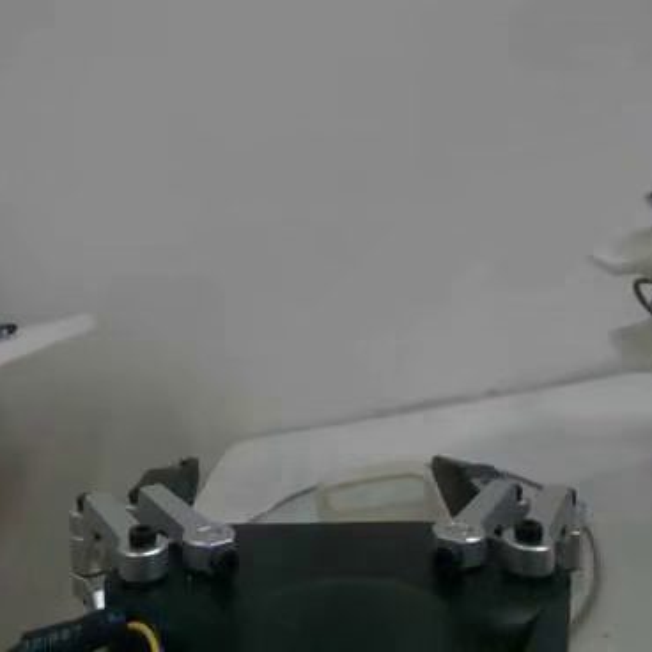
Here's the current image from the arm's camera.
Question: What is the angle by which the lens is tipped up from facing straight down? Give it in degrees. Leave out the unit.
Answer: 81

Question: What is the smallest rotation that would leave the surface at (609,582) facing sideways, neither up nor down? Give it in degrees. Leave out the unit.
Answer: 90

